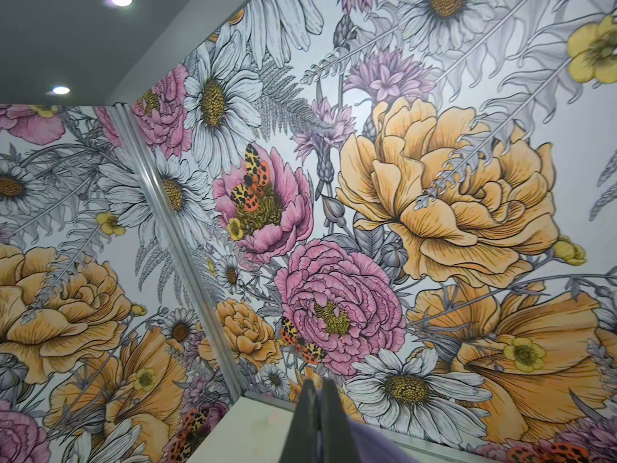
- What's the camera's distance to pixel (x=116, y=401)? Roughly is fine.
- 67 cm, roughly.
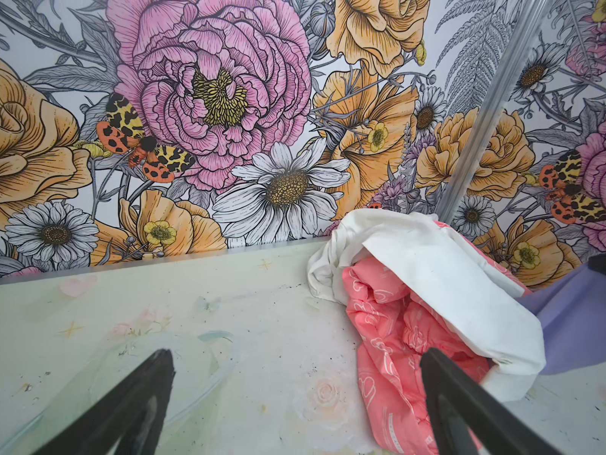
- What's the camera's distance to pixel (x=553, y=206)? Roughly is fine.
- 63 cm, roughly.
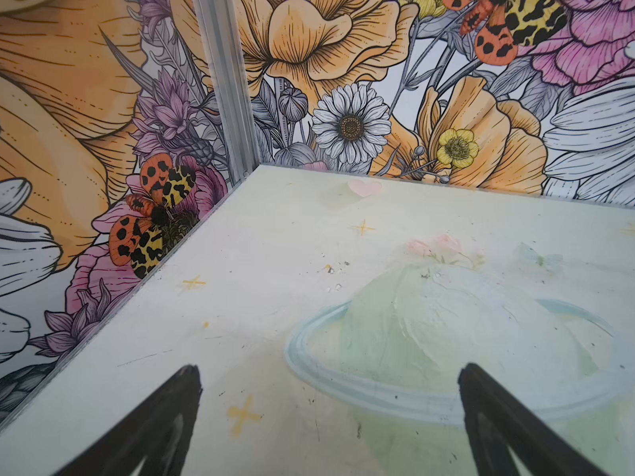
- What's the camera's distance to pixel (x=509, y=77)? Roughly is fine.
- 33 cm, roughly.
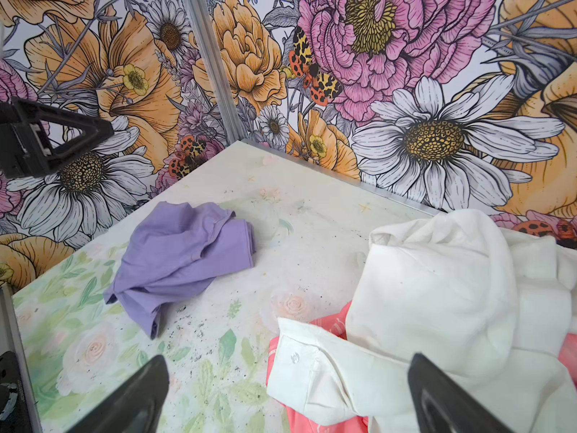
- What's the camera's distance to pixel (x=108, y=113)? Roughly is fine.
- 61 cm, roughly.
